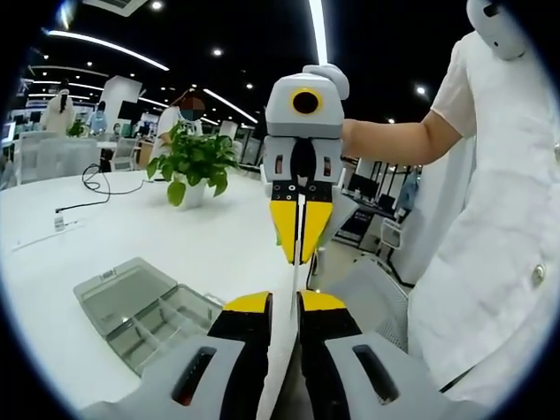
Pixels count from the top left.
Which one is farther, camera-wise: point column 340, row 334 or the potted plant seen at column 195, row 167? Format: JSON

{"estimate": "potted plant seen at column 195, row 167"}

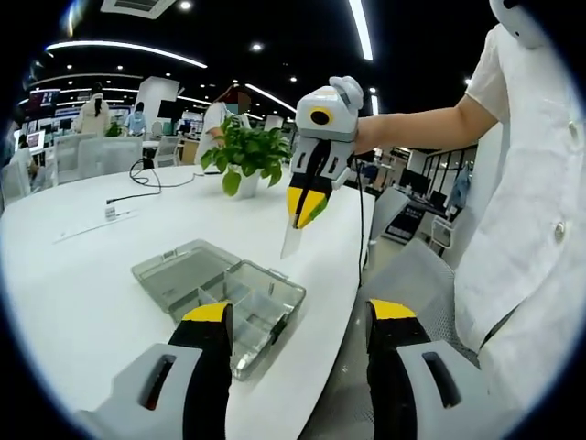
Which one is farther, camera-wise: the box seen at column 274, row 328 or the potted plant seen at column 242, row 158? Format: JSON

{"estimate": "potted plant"}

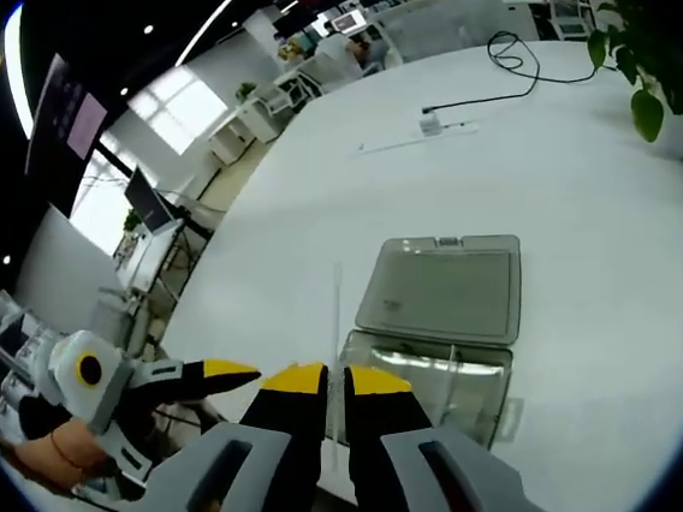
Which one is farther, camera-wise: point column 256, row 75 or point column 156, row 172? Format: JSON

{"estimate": "point column 256, row 75"}

